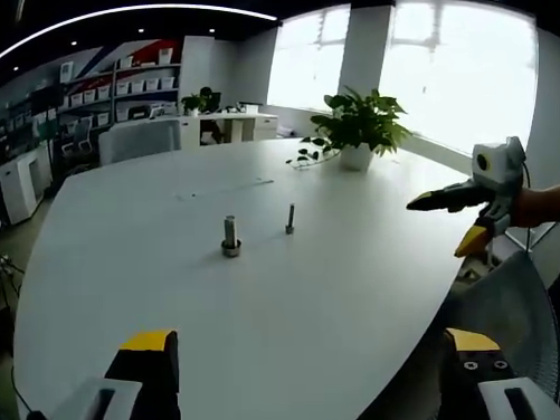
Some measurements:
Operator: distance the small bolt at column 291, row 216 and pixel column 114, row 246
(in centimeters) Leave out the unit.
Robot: 35.6
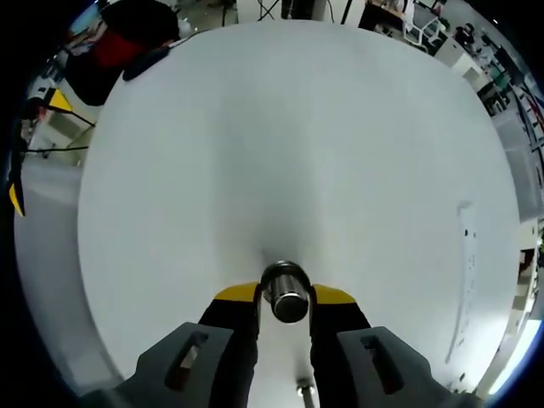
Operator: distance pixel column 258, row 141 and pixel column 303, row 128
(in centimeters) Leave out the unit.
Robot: 4.7
